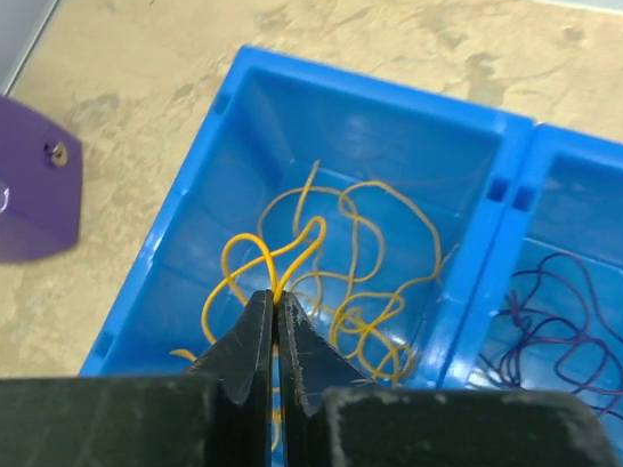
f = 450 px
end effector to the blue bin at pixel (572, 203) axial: 7.9 cm
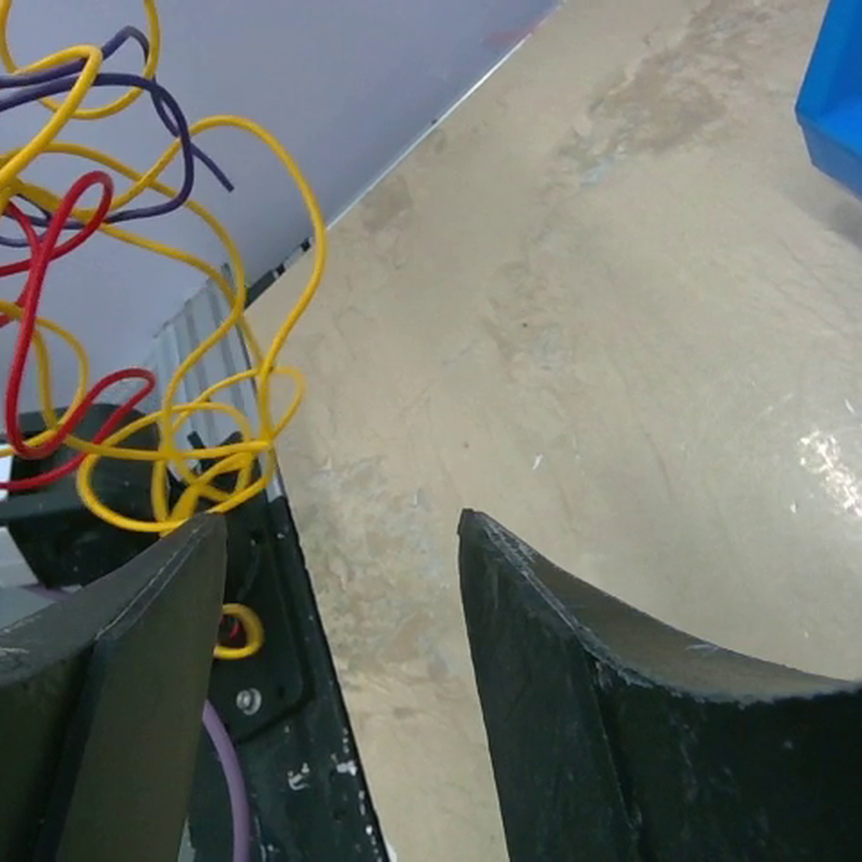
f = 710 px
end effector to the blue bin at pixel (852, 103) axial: 16.7 cm
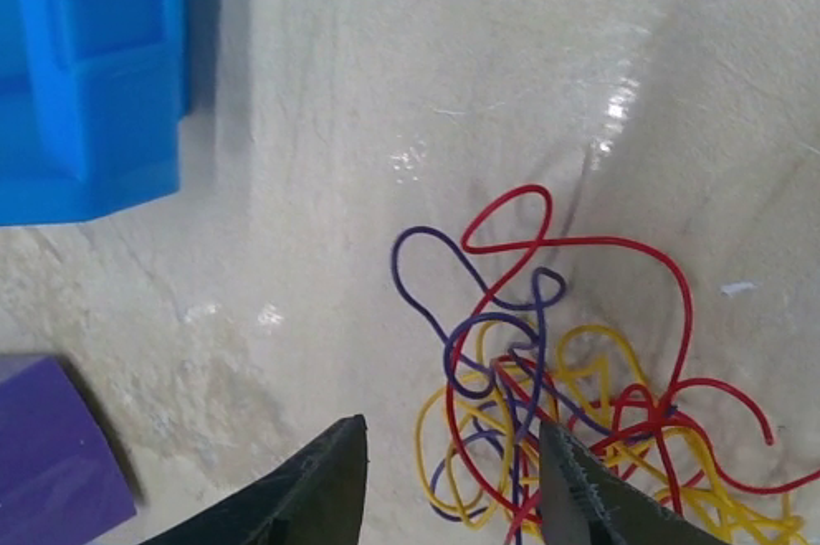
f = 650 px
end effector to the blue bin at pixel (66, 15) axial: 7.0 cm
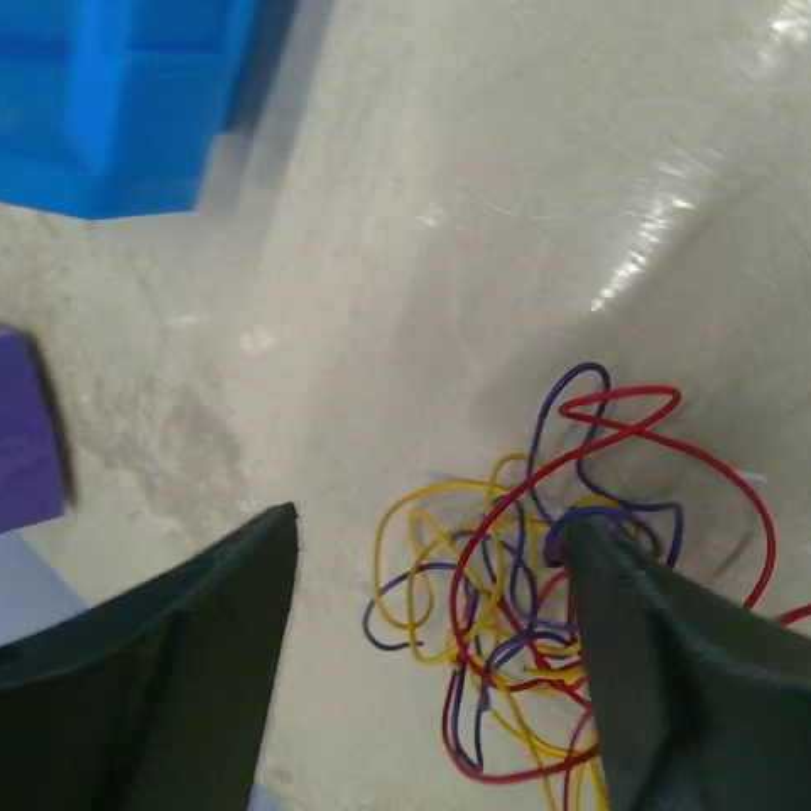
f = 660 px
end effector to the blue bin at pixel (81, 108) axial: 7.0 cm
